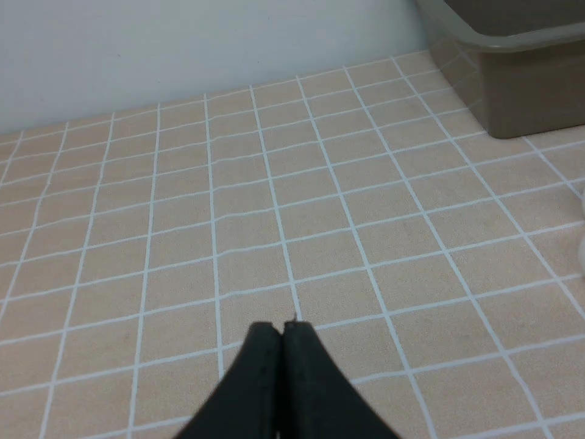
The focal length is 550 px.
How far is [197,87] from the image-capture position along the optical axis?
0.553 m

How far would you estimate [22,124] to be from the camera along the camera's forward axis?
55.1cm

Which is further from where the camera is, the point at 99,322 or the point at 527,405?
the point at 99,322

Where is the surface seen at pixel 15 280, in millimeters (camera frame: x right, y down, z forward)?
(-188, 41, 368)

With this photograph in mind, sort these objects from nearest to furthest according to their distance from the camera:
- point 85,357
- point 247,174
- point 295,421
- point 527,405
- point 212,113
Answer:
1. point 295,421
2. point 527,405
3. point 85,357
4. point 247,174
5. point 212,113

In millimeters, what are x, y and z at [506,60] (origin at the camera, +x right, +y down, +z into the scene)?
(135, -101, 357)

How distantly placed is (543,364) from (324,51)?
0.377m

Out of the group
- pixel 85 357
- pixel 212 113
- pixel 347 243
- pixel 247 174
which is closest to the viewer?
pixel 85 357

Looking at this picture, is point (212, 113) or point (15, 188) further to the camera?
point (212, 113)

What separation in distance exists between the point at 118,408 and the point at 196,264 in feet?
0.346

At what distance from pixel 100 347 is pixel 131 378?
34 mm

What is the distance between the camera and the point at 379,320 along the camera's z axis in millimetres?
302

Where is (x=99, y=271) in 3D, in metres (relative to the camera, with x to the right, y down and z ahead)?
(-0.129, 0.035, 0.363)

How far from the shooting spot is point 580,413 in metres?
0.248

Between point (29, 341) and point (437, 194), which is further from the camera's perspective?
point (437, 194)

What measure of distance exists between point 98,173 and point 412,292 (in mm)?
286

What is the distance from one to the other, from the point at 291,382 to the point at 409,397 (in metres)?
0.190

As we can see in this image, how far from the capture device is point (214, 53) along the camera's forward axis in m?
0.536

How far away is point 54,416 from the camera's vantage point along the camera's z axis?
280 mm

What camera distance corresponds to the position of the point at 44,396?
0.954 ft

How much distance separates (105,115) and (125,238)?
0.208 metres

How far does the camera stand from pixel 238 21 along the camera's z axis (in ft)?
1.710

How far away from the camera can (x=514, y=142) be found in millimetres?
412
